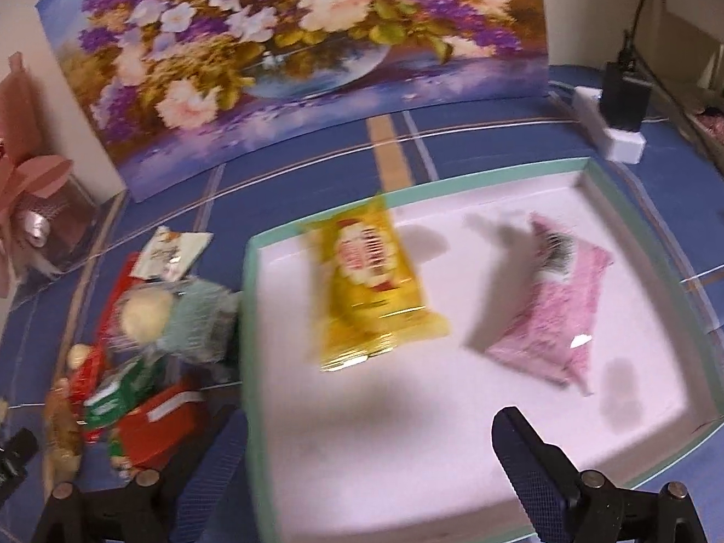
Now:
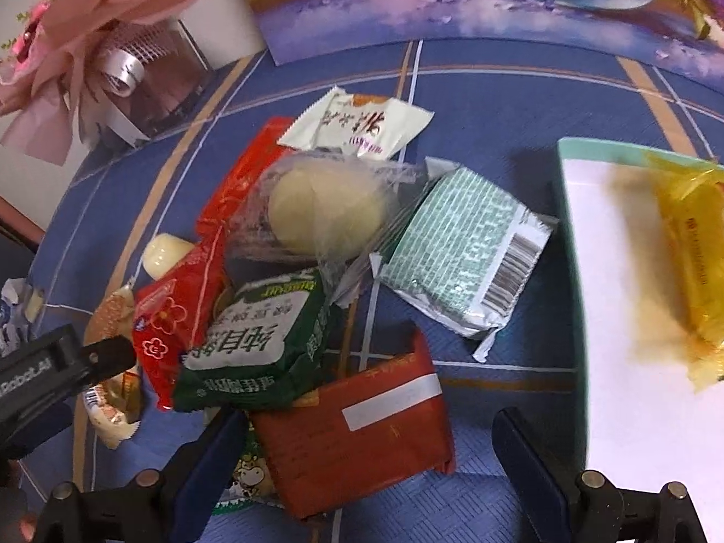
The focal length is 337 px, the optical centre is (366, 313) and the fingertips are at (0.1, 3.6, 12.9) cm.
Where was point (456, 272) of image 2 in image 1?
[187, 338]
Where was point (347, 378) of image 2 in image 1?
[146, 402]
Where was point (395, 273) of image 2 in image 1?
[166, 345]
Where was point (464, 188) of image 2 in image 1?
[195, 291]
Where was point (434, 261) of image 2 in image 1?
[180, 335]
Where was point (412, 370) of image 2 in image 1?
[173, 392]
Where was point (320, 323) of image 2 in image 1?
[142, 378]
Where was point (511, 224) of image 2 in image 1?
[215, 305]
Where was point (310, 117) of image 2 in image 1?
[146, 254]
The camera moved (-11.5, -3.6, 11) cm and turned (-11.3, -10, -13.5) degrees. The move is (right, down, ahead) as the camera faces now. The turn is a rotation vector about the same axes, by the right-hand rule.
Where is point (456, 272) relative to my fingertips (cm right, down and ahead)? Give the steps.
In image 1: (187, 338)
Lens distortion: too large to triangulate
Depth ≈ 12.0 cm
Right of the camera = (x - centre x) · depth / focal length = (456 - 366) · 12.0 / 337 = 3.2 cm
Down from the camera = (y - centre y) · depth / focal length = (272 - 313) · 12.0 / 337 = -1.5 cm
Offset = (right, down, depth) - fingertips = (3.2, -1.5, 12.0) - (0.1, 3.6, 12.9) = (3.1, -5.1, -0.9) cm
Is that point where the fingertips would close? no
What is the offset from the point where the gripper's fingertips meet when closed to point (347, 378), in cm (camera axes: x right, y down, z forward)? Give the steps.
In image 1: (146, 402)
Lens distortion: too large to triangulate
Depth ≈ 11.3 cm
Right of the camera = (x - centre x) · depth / focal length = (347 - 366) · 11.3 / 337 = -0.6 cm
Down from the camera = (y - centre y) · depth / focal length = (378 - 313) · 11.3 / 337 = 2.2 cm
Offset = (right, down, depth) - fingertips = (-0.6, 2.2, 11.3) - (0.1, 3.6, 12.9) = (-0.7, -1.4, -1.6) cm
Is that point where the fingertips would close? maybe
